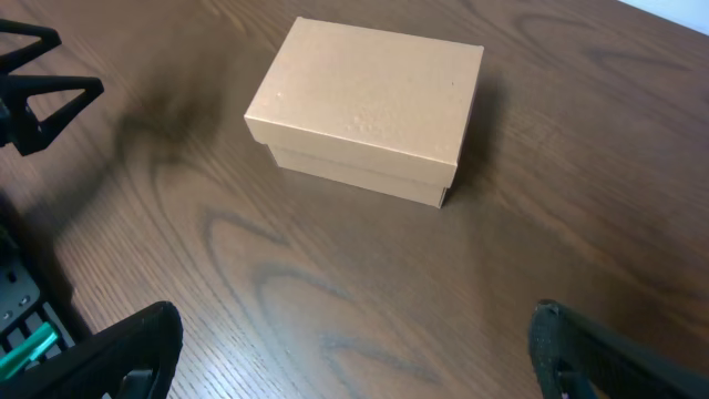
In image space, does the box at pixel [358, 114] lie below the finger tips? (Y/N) N.
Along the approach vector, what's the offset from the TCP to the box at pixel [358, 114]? Approx. 9.6 in.
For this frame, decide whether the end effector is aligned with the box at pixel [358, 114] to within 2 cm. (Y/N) Y.
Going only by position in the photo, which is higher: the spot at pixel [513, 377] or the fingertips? The fingertips.
